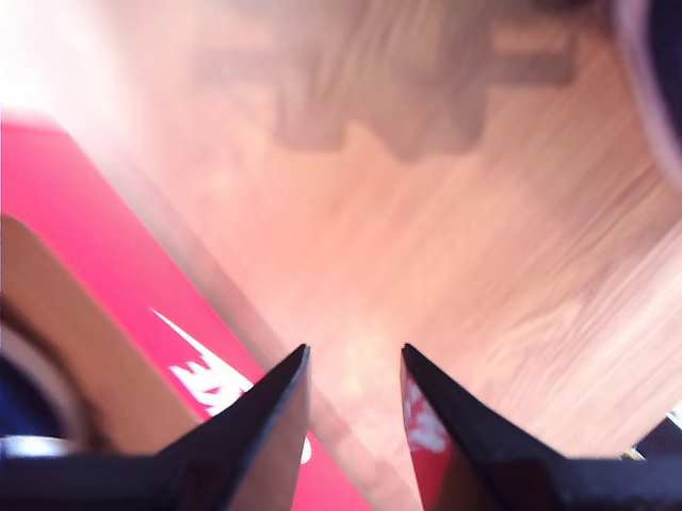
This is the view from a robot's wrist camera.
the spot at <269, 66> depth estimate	0.264 meters
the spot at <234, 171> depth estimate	0.278 meters
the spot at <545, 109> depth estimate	0.260 meters
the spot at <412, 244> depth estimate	0.280 meters
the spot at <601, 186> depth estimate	0.266 meters
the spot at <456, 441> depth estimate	0.084 meters
